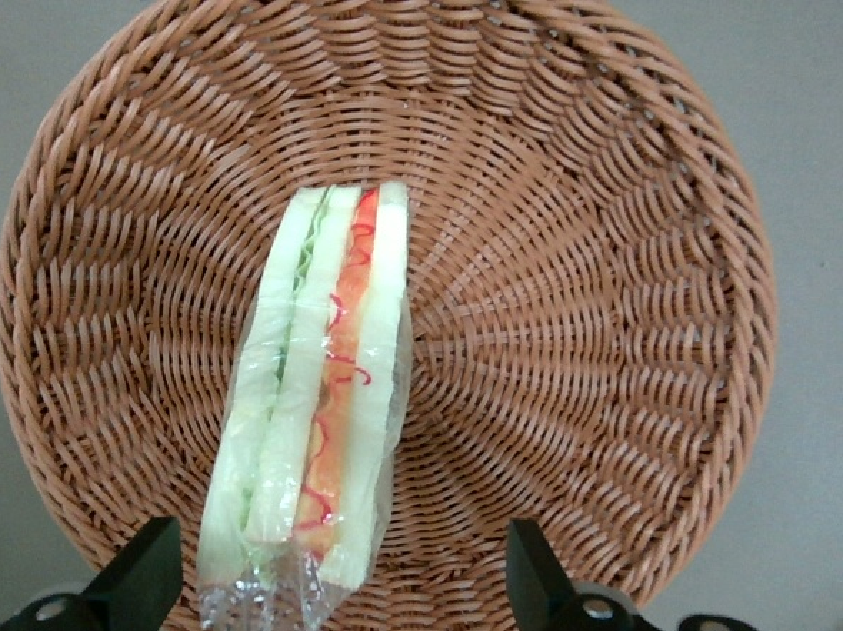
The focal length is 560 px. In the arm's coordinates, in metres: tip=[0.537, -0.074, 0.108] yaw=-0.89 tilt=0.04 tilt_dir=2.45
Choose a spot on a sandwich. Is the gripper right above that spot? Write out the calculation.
Sandwich: at (315, 428)
Where the gripper would land: (348, 527)
Offset right in the image ≈ -0.010 m
Offset up in the image ≈ 0.029 m
Image right, in the arm's axes = (cos(yaw), sin(yaw)) = (cos(-0.89), sin(-0.89)) = (0.629, -0.777)
Image up, in the arm's axes = (-sin(yaw), cos(yaw)) = (0.777, 0.629)
Move = offset right * image right + offset up * image up = -0.010 * (0.629, -0.777) + 0.029 * (0.777, 0.629) = (0.016, 0.026) m
New position = tip + move = (0.537, -0.074) + (0.016, 0.026) = (0.553, -0.048) m
Distance to move = sqrt(0.016^2 + 0.026^2) = 0.031 m
Lined up (within 0.02 m)? 0.031 >= 0.02, so no
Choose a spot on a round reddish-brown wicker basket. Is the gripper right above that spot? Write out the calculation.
Round reddish-brown wicker basket: at (599, 286)
Where the gripper would land: (348, 527)
Offset right in the image ≈ 0.103 m
Offset up in the image ≈ 0.064 m
Image right, in the arm's axes = (cos(yaw), sin(yaw)) = (cos(-0.89), sin(-0.89)) = (0.629, -0.777)
Image up, in the arm's axes = (-sin(yaw), cos(yaw)) = (0.777, 0.629)
Move = offset right * image right + offset up * image up = 0.103 * (0.629, -0.777) + 0.064 * (0.777, 0.629) = (0.115, -0.040) m
New position = tip + move = (0.537, -0.074) + (0.115, -0.040) = (0.652, -0.114) m
Distance to move = sqrt(0.115^2 + (-0.040)^2) = 0.122 m
Lined up (within 0.02 m)? 0.122 >= 0.02, so no
